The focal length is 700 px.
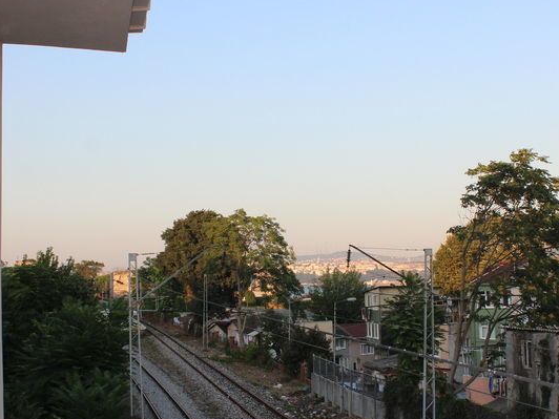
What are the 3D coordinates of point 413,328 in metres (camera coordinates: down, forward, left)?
(4.51, 26.15, -5.08)

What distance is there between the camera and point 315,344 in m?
36.1

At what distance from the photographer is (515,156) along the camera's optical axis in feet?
78.9

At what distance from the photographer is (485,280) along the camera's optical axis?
24.9 m

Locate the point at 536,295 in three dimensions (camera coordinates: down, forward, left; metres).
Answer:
(2.86, 22.75, -8.50)

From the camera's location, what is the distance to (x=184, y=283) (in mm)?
58951

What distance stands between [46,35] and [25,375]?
2152 centimetres

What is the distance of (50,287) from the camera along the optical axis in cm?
2935

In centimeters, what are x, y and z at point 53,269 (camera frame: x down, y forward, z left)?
(258, 3002, 964)

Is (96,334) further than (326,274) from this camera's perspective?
No

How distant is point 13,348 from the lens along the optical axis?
89.0ft

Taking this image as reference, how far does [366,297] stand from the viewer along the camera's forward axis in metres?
59.4

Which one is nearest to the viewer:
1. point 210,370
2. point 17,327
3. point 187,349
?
point 17,327

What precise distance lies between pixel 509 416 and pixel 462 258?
5901mm

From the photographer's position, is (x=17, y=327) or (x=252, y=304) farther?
(x=252, y=304)

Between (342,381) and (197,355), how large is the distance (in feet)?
54.8

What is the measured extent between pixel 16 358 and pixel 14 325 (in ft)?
5.11

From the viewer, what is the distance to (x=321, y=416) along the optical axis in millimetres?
28022

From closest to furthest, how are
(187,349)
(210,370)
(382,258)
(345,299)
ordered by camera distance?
(382,258)
(210,370)
(187,349)
(345,299)

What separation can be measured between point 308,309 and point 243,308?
349 inches

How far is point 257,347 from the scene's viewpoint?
41129mm

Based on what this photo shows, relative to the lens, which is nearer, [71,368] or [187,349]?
[71,368]

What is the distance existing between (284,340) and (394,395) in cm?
1420
